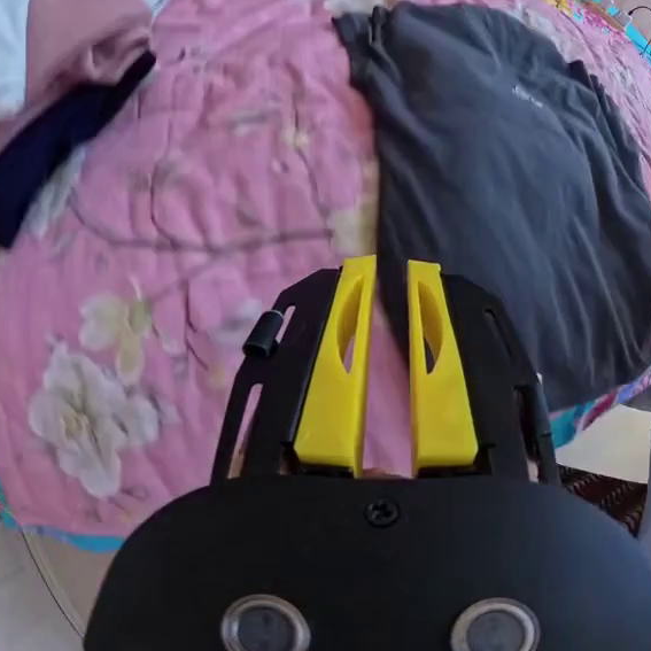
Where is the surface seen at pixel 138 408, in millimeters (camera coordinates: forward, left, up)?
(228, 142, -66)

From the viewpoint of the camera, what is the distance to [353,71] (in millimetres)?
294

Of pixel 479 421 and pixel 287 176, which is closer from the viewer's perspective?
pixel 479 421

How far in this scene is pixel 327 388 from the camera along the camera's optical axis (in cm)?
7.9

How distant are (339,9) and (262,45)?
0.15 m

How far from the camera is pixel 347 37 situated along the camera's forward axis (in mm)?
301

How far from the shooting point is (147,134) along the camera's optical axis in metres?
0.26

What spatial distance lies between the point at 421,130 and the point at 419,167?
0.171 ft

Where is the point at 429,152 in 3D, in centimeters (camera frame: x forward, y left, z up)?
(28.0, -10.1, 17.3)

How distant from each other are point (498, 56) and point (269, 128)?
1.264 feet

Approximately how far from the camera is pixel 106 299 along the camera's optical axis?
9.10 inches

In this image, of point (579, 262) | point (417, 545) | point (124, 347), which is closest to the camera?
point (417, 545)

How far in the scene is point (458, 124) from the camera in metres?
0.29

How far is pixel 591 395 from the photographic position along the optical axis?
0.27 m

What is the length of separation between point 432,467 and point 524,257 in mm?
288

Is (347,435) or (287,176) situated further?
(287,176)

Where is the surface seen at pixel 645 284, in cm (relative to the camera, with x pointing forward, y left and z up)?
(28.1, -40.9, 3.2)

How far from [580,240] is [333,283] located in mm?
341

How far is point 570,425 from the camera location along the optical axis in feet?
0.97

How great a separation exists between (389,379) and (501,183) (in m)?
0.24

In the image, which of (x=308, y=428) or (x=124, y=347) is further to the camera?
(x=124, y=347)

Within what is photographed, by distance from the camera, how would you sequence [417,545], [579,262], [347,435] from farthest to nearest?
[579,262], [347,435], [417,545]

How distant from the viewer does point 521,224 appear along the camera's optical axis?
0.28 m
